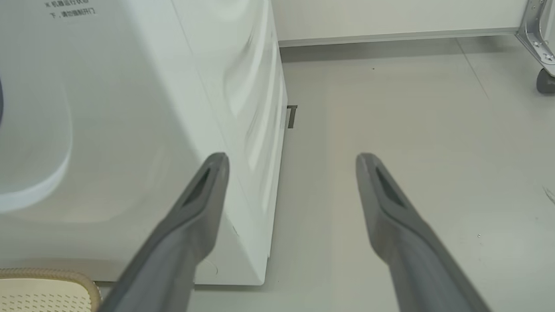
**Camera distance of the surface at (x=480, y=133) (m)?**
The camera is 0.685 m from the surface at (x=480, y=133).

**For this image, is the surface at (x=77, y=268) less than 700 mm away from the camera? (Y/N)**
Y.

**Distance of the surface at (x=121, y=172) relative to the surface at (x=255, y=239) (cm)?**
It comes to 21.3 cm.

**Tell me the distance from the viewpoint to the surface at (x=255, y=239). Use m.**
Approximately 0.453 m.

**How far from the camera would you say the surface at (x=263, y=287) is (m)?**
I'd say 0.521 m.

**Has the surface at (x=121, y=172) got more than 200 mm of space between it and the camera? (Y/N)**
Y.

